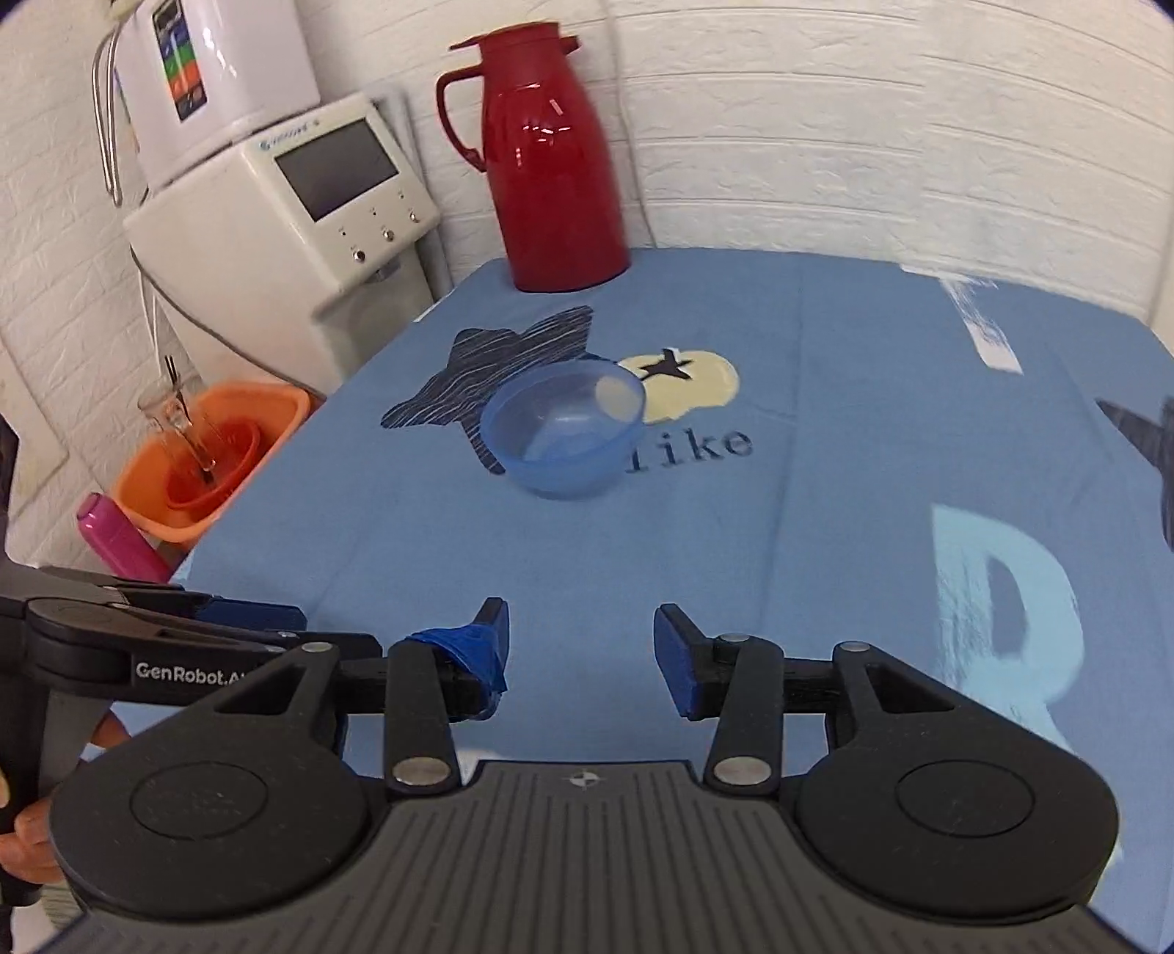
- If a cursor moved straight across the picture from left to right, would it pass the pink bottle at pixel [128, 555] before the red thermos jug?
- yes
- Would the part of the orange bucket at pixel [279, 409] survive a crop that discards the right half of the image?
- yes
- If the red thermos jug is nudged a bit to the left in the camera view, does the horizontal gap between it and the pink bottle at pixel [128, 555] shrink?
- yes
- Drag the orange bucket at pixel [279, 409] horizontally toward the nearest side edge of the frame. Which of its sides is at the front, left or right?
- left
